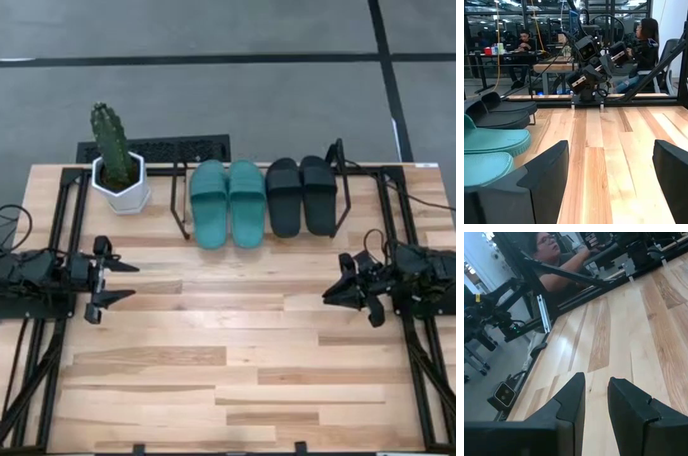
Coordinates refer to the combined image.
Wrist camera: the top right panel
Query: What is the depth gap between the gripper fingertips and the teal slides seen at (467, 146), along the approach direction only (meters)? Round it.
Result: Roughly 0.22m.
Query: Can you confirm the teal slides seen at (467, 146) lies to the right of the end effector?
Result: No.
